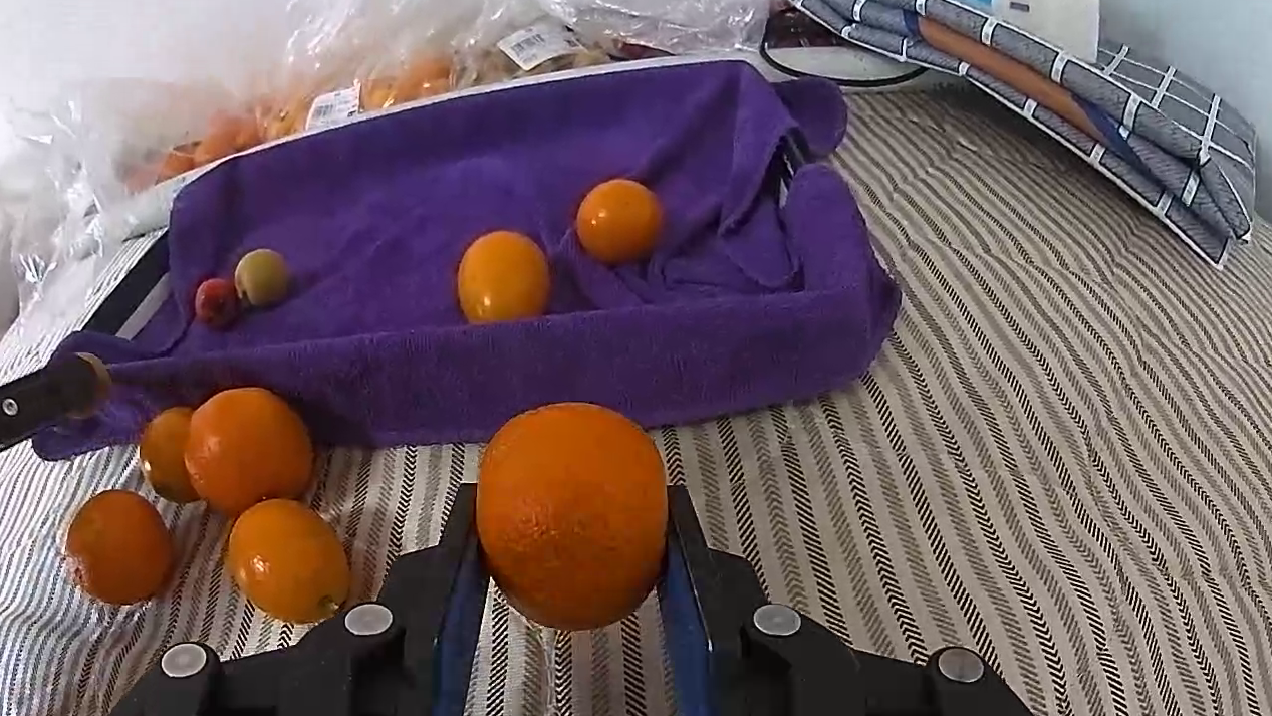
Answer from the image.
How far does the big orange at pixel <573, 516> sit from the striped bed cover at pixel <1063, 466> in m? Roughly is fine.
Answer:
About 0.14 metres apart.
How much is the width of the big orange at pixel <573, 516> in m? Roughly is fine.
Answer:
Approximately 0.03 metres.
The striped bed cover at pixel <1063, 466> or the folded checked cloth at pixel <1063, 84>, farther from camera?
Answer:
I'd go with the folded checked cloth.
